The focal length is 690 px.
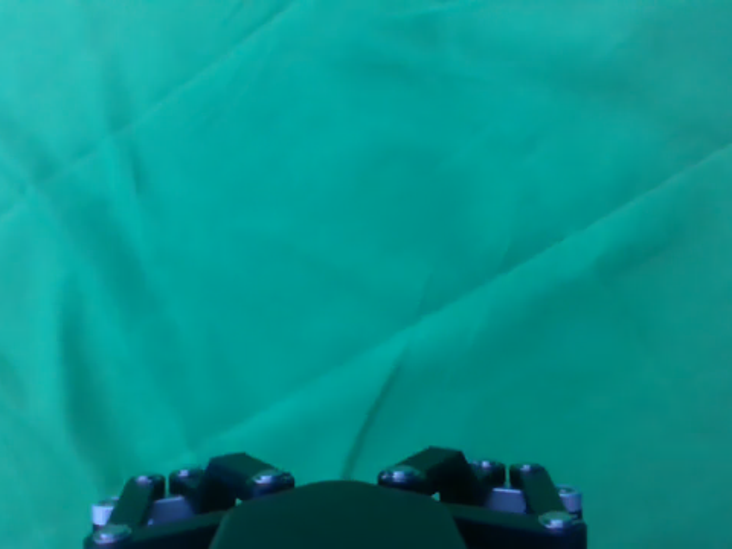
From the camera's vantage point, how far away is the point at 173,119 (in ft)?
1.239

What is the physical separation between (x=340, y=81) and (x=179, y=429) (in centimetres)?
21.7

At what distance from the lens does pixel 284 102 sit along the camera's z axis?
0.364 m

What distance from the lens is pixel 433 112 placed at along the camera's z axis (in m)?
0.350

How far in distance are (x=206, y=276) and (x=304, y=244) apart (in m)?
0.060

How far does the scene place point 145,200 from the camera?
15.22 inches

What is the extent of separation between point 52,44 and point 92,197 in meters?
0.088

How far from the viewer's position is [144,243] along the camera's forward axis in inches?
15.36

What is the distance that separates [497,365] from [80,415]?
24.8cm

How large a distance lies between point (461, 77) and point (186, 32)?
0.150 m

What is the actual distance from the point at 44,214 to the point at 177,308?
98 mm

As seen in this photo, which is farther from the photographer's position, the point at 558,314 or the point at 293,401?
the point at 293,401

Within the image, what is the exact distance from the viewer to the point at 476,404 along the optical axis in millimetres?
365

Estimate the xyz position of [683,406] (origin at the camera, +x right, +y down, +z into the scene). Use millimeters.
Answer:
(156, 65, 345)

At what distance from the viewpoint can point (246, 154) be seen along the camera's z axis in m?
0.372

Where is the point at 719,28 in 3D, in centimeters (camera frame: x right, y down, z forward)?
(16.1, -11.3, 31.9)

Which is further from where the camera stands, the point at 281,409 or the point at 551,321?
the point at 281,409

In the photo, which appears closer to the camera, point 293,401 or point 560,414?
point 560,414

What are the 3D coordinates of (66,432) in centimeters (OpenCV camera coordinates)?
(-18.1, 9.5, 41.4)

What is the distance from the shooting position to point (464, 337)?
36.2 centimetres

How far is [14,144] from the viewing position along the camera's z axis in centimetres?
39.8
